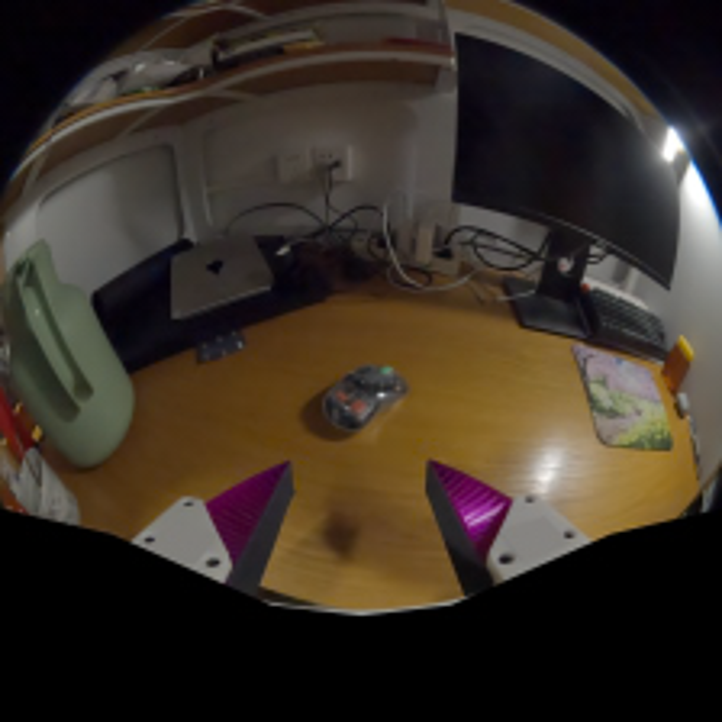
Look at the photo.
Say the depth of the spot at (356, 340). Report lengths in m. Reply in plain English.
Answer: The distance between the lens and the spot at (356, 340) is 0.392 m.
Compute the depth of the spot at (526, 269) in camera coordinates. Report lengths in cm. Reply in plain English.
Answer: The spot at (526, 269) sits 58.3 cm from the camera.
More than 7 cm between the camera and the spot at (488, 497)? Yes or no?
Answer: Yes
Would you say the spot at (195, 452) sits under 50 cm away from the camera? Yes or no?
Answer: Yes
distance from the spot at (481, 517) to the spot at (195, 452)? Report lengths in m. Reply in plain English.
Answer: distance from the spot at (481, 517) to the spot at (195, 452) is roughly 0.281 m
